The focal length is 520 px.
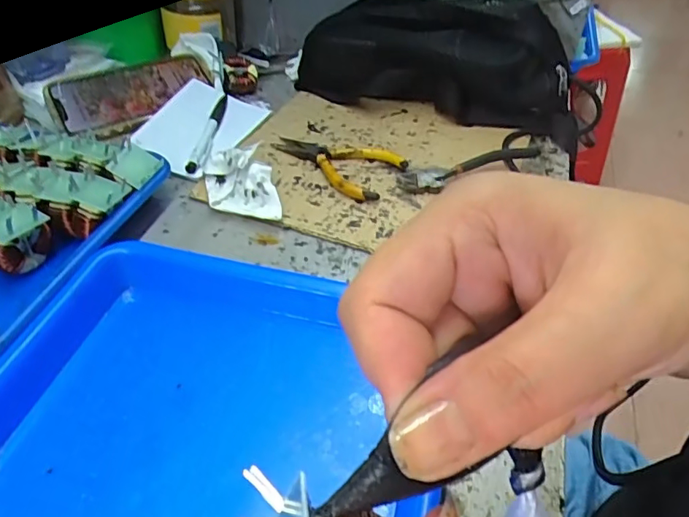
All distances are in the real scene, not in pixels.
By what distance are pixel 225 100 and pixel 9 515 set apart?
427 millimetres

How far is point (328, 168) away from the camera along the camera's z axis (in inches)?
18.28

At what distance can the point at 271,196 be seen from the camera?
42.5 centimetres

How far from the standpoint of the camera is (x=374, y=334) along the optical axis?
12.3 cm

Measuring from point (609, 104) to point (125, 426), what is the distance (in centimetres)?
129.9

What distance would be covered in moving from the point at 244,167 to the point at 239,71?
0.20 meters

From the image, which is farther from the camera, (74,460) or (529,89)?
(529,89)

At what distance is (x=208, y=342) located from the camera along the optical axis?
332 mm

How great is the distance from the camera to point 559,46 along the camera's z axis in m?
0.52

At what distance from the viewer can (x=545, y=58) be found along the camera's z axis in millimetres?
507

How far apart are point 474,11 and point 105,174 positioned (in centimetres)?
36.9

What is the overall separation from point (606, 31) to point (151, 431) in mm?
1278

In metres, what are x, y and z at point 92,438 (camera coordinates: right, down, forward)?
(-0.140, 0.100, 0.289)

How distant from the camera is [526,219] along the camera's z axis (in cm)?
12.8

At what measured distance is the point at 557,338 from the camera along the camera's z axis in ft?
0.37

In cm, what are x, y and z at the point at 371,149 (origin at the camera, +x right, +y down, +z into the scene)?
(2.5, -10.3, 49.1)

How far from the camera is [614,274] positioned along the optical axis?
0.387 feet

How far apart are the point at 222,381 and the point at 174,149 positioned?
0.26 meters

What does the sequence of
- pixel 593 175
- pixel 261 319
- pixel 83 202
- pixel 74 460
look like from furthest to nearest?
pixel 593 175 > pixel 83 202 > pixel 261 319 > pixel 74 460

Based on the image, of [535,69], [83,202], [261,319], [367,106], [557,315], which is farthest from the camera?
[367,106]

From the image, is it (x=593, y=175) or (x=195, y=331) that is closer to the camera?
(x=195, y=331)

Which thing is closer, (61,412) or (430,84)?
(61,412)

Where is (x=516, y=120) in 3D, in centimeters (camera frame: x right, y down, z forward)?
(16.9, -13.6, 51.2)
